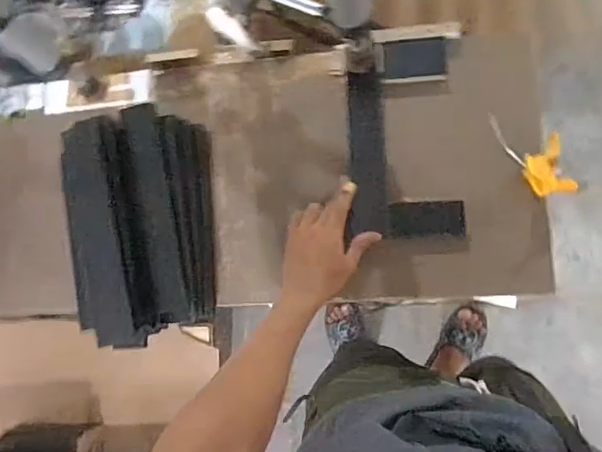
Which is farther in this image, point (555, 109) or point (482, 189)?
point (555, 109)

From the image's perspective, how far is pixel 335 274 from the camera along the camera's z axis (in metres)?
0.673

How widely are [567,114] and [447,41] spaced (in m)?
1.136

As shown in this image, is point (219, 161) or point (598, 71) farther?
point (598, 71)

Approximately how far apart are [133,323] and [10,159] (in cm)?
44.2

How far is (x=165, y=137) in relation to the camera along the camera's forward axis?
0.675m

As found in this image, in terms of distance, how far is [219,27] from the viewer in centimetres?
64.2

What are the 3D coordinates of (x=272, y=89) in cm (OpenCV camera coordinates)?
(-4.4, -21.3, 76.7)

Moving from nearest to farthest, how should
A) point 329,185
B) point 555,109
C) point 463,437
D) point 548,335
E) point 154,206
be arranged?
point 463,437, point 154,206, point 329,185, point 548,335, point 555,109

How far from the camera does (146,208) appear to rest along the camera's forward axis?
662 millimetres

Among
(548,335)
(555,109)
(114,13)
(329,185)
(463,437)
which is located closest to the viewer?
(463,437)

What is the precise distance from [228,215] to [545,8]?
1.456 meters

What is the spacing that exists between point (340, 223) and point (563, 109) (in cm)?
131.6

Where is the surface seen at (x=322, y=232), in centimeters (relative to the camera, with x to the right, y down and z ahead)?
(3.0, 0.9, 68.6)

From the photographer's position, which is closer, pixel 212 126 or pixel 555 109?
pixel 212 126

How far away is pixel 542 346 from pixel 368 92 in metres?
1.125

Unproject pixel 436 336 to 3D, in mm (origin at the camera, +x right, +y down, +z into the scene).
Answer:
(416, 341, 1513)

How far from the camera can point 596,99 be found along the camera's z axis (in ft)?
5.123

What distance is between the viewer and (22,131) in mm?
851

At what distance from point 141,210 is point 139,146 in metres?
0.089

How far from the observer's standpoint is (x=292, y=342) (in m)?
0.608

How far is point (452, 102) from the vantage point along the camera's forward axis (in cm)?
75.0

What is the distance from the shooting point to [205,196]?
73.9 centimetres
